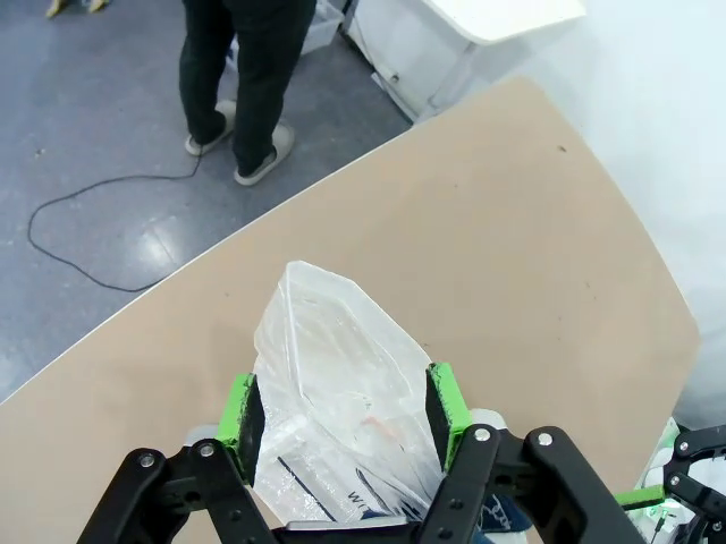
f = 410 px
The spot at pixel (292, 169) has a depth from the camera of 142 centimeters.
The spot at pixel (158, 132) sits 131 centimeters from the camera.
Judging by eye, the spot at pixel (125, 24) is 138 centimeters from the camera.
Comparing the spot at pixel (178, 302) with the spot at pixel (92, 82), the nearer to the camera is the spot at pixel (178, 302).
A string stretched from the spot at pixel (92, 82) to the spot at pixel (709, 329) would measure 257 centimeters.
